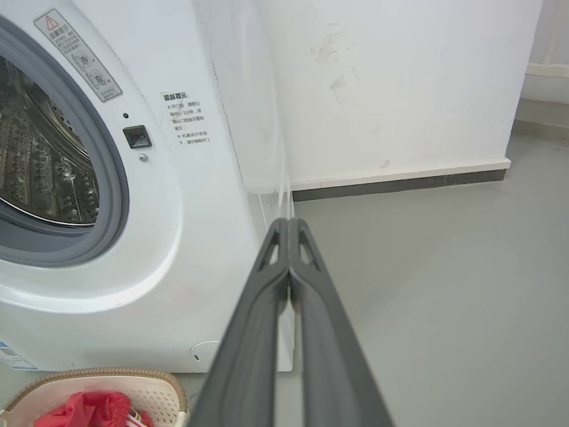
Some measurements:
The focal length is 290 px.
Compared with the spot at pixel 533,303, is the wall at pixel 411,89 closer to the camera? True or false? false
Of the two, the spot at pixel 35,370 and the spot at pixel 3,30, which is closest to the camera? the spot at pixel 3,30
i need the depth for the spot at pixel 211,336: approx. 47.3 cm
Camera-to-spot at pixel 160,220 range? approx. 36.0 cm
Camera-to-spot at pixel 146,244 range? approx. 38.7 cm
